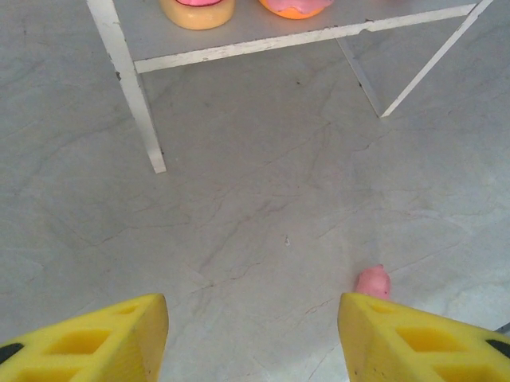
**Question:** If crop_x is updated from the pink pig at column 374, row 282's center x to the white shelf leg at column 110, row 20's center x, does the crop move toward the left or right?
[A] right
[B] left
**Answer:** B

**Question:** If I tell someone standing where the camera is to look left of the white shelf leg at column 110, row 20 to find the pink pig at column 374, row 282, is that correct advice?
[A] yes
[B] no
**Answer:** B

**Question:** If you slide a sheet of paper down over the printed photo from its top edge, which of the white shelf leg at column 110, row 20 or the pink pig at column 374, row 282 gets hidden first?
[A] the white shelf leg
[B] the pink pig
**Answer:** A

**Question:** Adding atmospheric haze in post, where far objects fade toward gray, which of the white shelf leg at column 110, row 20 or the pink pig at column 374, row 282 would keep more of its original color?
[A] the pink pig
[B] the white shelf leg
**Answer:** B

